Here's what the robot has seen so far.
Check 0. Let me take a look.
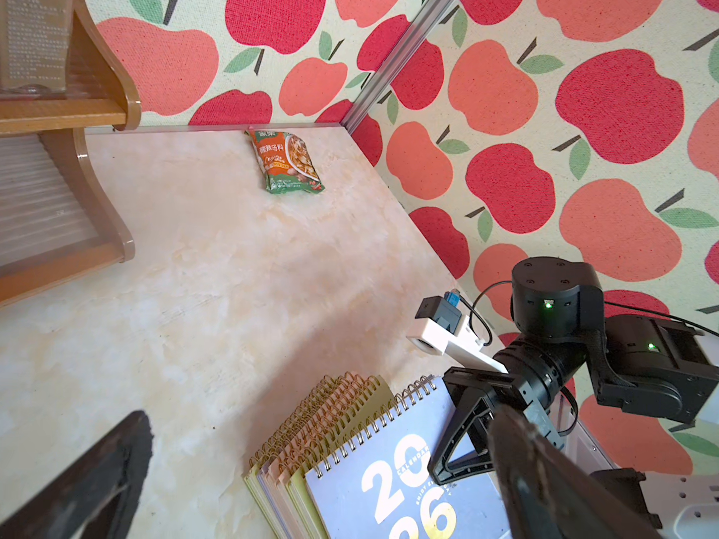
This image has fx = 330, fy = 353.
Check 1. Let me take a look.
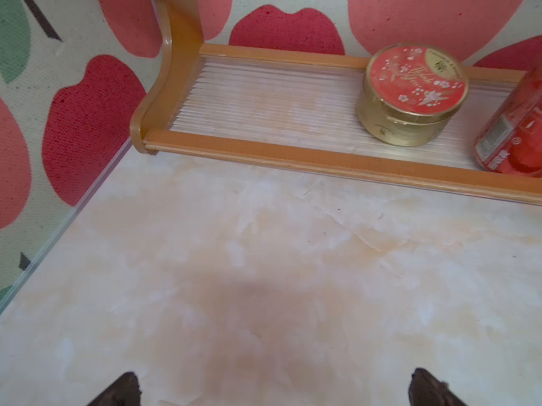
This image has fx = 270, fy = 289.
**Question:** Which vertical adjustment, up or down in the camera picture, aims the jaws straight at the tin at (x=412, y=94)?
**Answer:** up

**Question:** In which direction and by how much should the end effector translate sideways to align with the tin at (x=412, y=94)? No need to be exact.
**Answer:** right 13 centimetres

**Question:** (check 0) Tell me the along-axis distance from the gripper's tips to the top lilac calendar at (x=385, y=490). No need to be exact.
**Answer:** 9 centimetres

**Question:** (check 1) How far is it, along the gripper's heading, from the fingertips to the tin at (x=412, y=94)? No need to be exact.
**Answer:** 22 centimetres

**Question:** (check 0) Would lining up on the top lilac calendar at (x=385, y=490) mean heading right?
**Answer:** yes

